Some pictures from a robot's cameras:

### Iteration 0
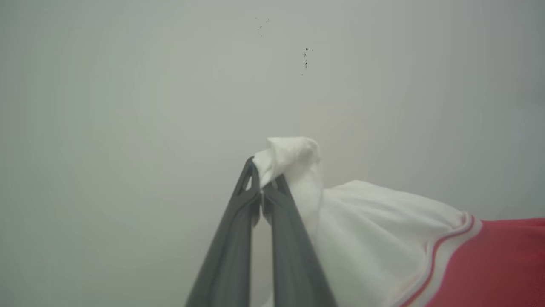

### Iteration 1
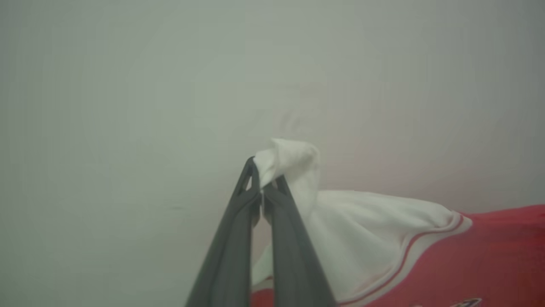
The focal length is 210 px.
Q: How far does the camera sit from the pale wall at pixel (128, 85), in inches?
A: It's roughly 7.3 inches from the lens.
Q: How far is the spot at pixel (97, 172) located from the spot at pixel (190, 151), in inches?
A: Around 3.9 inches.
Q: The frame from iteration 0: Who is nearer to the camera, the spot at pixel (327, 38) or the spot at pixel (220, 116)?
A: Going with the spot at pixel (220, 116).
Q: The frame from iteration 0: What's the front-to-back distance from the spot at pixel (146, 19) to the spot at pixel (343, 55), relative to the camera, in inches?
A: 5.2 inches behind.
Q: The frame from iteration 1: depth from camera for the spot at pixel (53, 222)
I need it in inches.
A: Looks like 8.8 inches.
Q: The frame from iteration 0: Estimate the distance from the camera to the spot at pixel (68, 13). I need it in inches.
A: It's 13.5 inches away.
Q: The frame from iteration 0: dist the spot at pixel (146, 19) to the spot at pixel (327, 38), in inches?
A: 15.0 inches or so.
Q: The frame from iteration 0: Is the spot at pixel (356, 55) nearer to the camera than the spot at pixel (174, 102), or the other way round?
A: The spot at pixel (174, 102) is closest.
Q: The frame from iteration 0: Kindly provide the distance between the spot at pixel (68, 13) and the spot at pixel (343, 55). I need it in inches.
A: It's about 21.9 inches.
